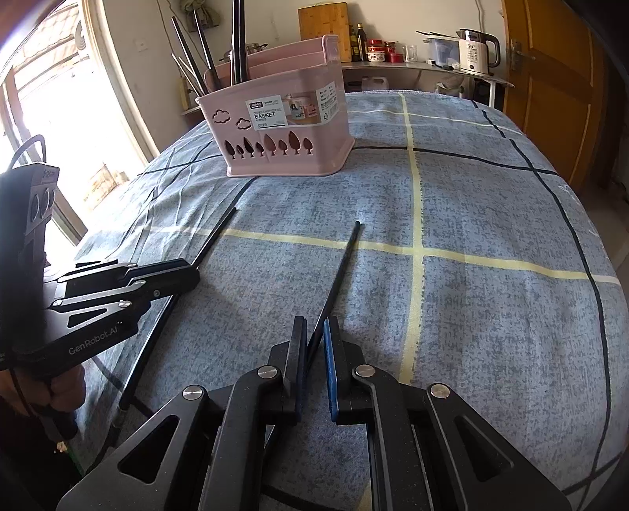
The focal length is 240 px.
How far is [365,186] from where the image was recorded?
199 millimetres

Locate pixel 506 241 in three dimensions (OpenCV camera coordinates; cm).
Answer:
(14.0, -1.6, 13.3)

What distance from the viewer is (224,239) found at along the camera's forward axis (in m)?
0.19

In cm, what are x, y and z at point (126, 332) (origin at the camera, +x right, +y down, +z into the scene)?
(-10.1, 3.7, 9.8)

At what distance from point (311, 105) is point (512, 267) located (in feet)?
0.66

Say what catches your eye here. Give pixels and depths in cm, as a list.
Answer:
- black chopstick [340,271]: 15.0 cm
- checked tablecloth [491,220]: 14.8 cm
- pink chopstick basket [282,130]: 20.6 cm

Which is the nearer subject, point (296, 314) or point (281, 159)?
point (296, 314)

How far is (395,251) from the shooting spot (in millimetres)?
152

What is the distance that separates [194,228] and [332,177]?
0.14m

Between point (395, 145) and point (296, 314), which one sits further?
point (395, 145)

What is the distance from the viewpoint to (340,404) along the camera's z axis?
0.07 m

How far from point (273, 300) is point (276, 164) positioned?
0.16 meters

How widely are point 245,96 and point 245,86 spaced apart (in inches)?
0.43

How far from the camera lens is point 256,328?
0.14m

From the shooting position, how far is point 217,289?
0.531 ft

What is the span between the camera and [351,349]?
0.310 feet

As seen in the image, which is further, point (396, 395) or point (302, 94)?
point (302, 94)

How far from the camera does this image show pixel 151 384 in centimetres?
12.2
